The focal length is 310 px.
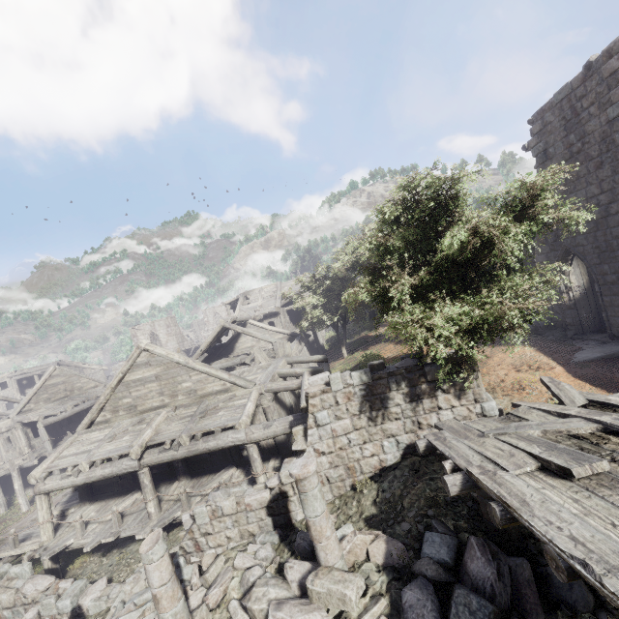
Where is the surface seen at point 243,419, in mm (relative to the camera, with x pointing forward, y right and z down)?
(11234, -2405, 3985)

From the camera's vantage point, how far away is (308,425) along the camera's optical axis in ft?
28.8

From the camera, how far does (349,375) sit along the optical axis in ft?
28.7

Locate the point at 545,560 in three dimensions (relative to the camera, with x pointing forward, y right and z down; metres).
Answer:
(5.58, 4.25, 4.53)

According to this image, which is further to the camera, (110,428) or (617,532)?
(110,428)

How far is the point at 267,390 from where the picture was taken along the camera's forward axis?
13.3 m

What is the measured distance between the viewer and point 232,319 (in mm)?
23562

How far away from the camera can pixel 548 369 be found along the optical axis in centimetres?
1121

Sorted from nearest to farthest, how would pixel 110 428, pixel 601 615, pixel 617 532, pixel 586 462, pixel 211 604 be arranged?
pixel 617 532
pixel 586 462
pixel 601 615
pixel 211 604
pixel 110 428

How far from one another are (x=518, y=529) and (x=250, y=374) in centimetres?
1316

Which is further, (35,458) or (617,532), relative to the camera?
(35,458)

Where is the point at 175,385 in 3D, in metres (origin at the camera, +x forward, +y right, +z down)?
(13.70, -5.93, 3.36)

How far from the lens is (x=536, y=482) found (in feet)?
13.6

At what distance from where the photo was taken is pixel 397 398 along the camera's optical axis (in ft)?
28.4

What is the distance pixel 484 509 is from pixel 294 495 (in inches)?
194

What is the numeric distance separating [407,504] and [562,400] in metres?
4.12

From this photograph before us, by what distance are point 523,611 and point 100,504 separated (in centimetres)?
1569

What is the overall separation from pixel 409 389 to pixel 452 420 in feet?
4.62

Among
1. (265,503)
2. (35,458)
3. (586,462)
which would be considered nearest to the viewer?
(586,462)

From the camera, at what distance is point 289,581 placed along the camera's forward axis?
6598mm

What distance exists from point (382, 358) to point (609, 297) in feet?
34.5

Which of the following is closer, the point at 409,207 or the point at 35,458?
the point at 409,207

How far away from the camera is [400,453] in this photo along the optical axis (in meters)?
8.66
